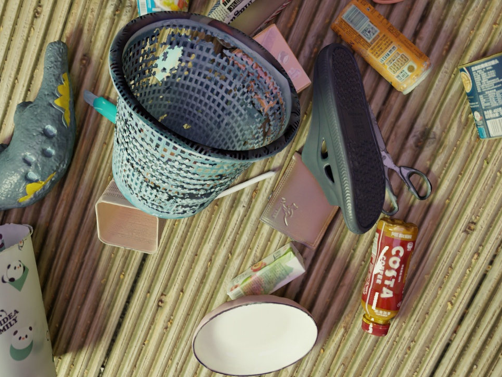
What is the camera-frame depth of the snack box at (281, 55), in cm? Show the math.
Opposite edges: (263, 29), (305, 89)
True size across the line of sight ≈ 10.3 cm
Size in pixels = √((305 − 263)² + (89 − 29)²) = 73 px
Focal length ≈ 480 px
Depth = focal length × true size / size in pixels = 480 × 10.3 / 73 = 67.7 cm
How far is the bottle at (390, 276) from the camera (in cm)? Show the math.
Opposite edges: (399, 219), (372, 335)
True size across the line of sight ≈ 17.9 cm
Size in pixels = √((399 − 372)² + (335 − 219)²) = 119 px
Depth = focal length × true size / size in pixels = 480 × 17.9 / 119 = 72.2 cm
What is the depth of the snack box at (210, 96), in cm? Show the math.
Opposite edges: (140, 102), (279, 102)
True size across the line of sight ≈ 20.7 cm
Size in pixels = 279 − 140 = 139 px
Depth = focal length × true size / size in pixels = 480 × 20.7 / 139 = 71.5 cm
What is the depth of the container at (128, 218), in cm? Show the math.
Opposite edges: (96, 202), (157, 249)
True size across the line of sight ≈ 11.5 cm
Size in pixels = √((157 − 96)² + (249 − 202)²) = 77 px
Depth = focal length × true size / size in pixels = 480 × 11.5 / 77 = 71.7 cm
